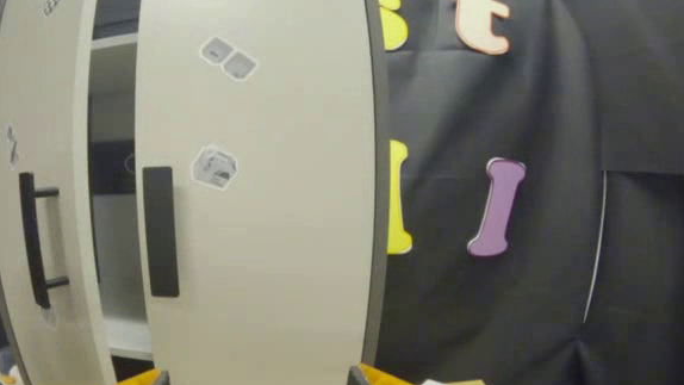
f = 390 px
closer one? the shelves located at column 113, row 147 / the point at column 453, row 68 the shelves located at column 113, row 147
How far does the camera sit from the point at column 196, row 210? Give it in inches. approximately 13.9 in
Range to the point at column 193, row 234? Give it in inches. approximately 14.0 in
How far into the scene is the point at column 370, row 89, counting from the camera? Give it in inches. approximately 15.0 in
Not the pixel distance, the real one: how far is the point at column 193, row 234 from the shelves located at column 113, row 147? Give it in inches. approximately 16.0 in
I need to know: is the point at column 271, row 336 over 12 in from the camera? yes
